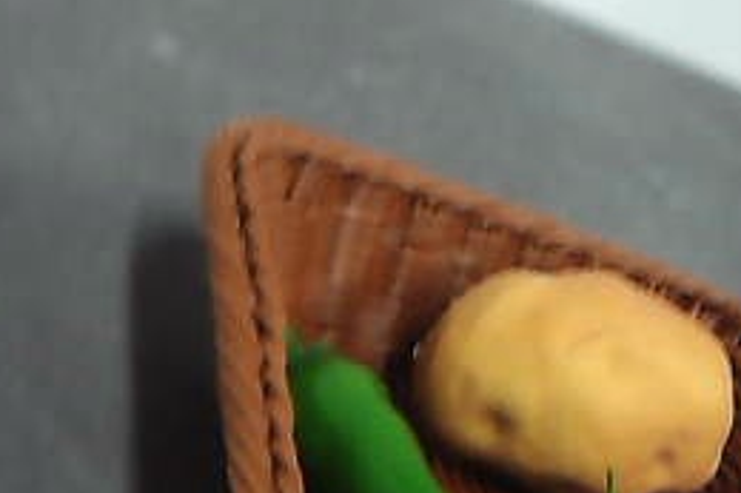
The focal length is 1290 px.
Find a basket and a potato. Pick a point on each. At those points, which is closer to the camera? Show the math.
Basket: pixel (343, 243), depth ~ 37.7 cm
Potato: pixel (565, 377), depth ~ 33.5 cm
Depths: 33.5 < 37.7
Closer: potato
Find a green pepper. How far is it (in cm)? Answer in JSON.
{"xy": [369, 477], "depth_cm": 29.8}
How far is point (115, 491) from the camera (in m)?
0.315
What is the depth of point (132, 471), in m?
0.323
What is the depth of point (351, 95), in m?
0.559
